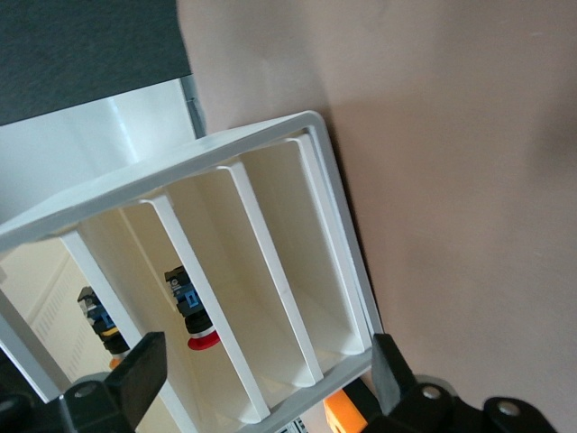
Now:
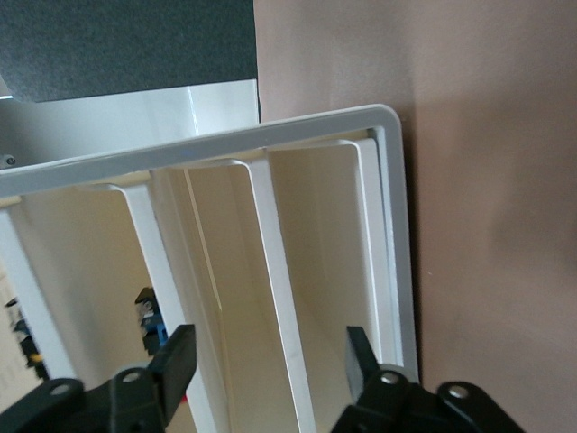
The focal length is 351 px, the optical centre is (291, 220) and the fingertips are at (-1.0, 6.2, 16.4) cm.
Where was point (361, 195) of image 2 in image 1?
[309, 176]
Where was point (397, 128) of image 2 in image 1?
[322, 126]
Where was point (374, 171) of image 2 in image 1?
[313, 157]
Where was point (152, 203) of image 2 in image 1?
[172, 206]
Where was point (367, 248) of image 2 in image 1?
[322, 219]
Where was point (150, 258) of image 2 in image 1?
[177, 245]
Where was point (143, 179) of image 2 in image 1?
[163, 190]
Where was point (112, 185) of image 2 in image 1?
[141, 199]
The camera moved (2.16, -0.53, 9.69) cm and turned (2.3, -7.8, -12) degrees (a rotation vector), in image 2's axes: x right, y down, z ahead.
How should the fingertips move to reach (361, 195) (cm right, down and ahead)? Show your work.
Match in image 1: (309, 176)
Lens distortion: small
Corrected for the turn = (309, 176) rotated by (-2.3, 7.8, 12) degrees = (365, 199)
Disparity in x = 365 − 361 = 4 px, too small to triangulate
Depth ≈ 22.3 cm
Right of the camera = (x − centre x) × depth / focal length = (361 − 291) × 22.3 / 351 = 4.4 cm
Down from the camera = (y − centre y) × depth / focal length = (195 − 220) × 22.3 / 351 = -1.6 cm
Offset = (right, down, depth) − fingertips = (4.4, -1.6, 22.3) − (-1.0, 6.2, 16.4) = (5.4, -7.8, 5.9) cm
Between the fingers? no
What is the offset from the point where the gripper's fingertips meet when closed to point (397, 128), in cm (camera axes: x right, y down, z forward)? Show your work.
Match in image 1: (322, 126)
Lens distortion: small
Corrected for the turn = (322, 126) rotated by (-2.3, 7.8, 12) degrees = (388, 152)
Disparity in y = 152 − 128 = 24 px
Pixels from centre = 152 − 220 = -68 px
Depth = (focal length × move down − pixels from centre × move ahead) / disparity = (351 × (-0.53) − (-68) × 9.69) / 24 = (-186.03 − (-658.92)) / 24 = 472.89 / 24 = 19.7 cm
Right of the camera = (x − centre x) × depth / focal length = (397 − 291) × 19.7 / 351 = 5.9 cm
Down from the camera = (y − centre y) × depth / focal length = (128 − 220) × 19.7 / 351 = -5.2 cm
Offset = (right, down, depth) − fingertips = (5.9, -5.2, 19.7) − (-1.0, 6.2, 16.4) = (6.9, -11.4, 3.3) cm
Between the fingers? no
